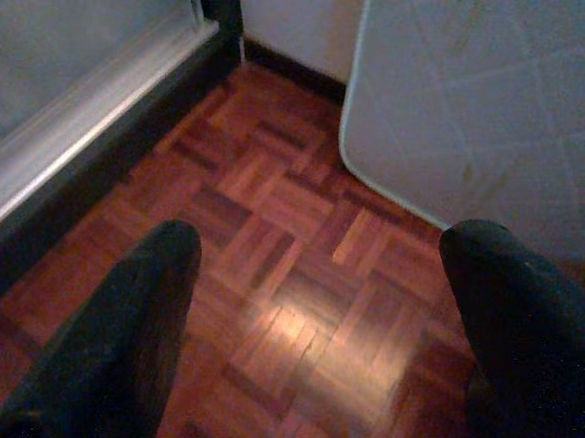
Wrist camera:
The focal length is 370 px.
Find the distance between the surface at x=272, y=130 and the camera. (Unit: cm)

79.4 cm.

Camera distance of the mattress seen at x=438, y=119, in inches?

20.2 in.

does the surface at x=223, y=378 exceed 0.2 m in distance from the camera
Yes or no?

Yes.

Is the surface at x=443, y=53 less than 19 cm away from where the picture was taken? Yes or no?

No.

